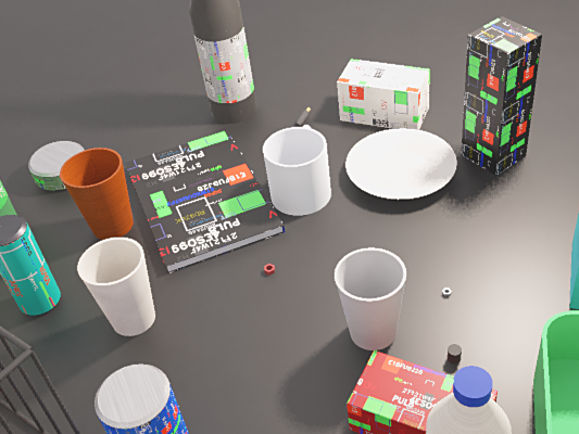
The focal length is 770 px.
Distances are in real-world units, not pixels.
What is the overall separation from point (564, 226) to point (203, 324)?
0.488 meters

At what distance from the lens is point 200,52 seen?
1182mm

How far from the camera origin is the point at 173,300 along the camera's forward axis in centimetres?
98.7

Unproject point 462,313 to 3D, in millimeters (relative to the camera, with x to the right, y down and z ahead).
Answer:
(208, 116, 919)

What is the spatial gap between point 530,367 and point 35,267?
23.48 inches

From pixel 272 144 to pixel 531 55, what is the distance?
0.365 m

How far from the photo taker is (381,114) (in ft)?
3.895

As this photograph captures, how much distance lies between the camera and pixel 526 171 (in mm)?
1091

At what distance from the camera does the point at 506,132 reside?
1.050 metres

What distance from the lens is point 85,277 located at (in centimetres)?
90.2

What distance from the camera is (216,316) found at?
959 millimetres

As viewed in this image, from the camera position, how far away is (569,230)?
99.8 cm

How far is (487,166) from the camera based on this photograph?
43.19 inches

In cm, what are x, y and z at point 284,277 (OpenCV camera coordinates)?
(-0.7, 7.8, 99.4)

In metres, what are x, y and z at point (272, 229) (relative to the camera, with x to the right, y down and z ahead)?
(-0.023, 0.017, 1.043)
